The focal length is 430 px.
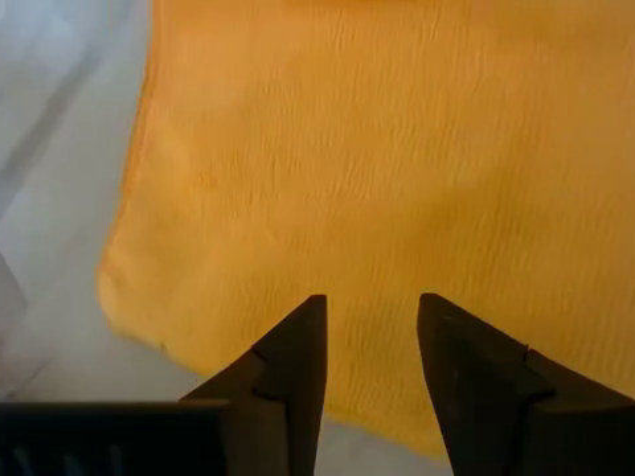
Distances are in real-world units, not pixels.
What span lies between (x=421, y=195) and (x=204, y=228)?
0.260 feet

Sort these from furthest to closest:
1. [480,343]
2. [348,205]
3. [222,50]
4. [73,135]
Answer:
[73,135] → [222,50] → [348,205] → [480,343]

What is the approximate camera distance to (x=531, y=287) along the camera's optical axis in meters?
0.112

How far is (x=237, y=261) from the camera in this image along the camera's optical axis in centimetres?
15.1

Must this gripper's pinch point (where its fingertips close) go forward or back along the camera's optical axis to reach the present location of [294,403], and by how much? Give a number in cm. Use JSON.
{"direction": "back", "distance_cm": 4.6}

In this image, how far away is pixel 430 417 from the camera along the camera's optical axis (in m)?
0.120

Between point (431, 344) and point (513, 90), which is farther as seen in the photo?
point (513, 90)

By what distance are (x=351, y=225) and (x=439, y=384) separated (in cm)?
6.1

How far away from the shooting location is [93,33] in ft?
0.631

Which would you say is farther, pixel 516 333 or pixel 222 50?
pixel 222 50

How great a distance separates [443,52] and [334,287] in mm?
79

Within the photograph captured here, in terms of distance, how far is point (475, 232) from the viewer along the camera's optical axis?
4.67 inches

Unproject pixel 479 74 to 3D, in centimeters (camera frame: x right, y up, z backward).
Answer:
(4.7, 4.7, -12.2)

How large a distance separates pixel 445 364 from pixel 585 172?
0.218ft

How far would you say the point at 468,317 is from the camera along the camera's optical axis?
3.42 inches

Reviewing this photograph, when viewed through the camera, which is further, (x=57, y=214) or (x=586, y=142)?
(x=57, y=214)

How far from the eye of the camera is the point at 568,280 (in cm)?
10.8

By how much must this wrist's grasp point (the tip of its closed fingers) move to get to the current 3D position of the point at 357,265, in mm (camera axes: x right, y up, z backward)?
(0, 12, -23)

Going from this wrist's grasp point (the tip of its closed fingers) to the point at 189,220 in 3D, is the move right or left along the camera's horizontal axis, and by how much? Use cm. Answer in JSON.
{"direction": "left", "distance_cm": 6.0}

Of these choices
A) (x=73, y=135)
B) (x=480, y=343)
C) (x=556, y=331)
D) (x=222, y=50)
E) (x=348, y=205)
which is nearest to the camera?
(x=480, y=343)

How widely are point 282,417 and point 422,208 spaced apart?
0.085 metres

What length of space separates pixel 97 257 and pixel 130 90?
0.071 m

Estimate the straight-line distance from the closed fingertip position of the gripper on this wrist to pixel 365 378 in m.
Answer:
0.030

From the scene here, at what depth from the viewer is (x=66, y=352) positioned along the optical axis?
185 millimetres

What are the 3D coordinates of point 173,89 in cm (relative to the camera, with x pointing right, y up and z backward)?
(-5.6, 5.8, -16.9)

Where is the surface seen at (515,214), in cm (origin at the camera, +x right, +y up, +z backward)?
(5.4, 0.6, -11.5)

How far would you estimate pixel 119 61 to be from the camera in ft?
0.603
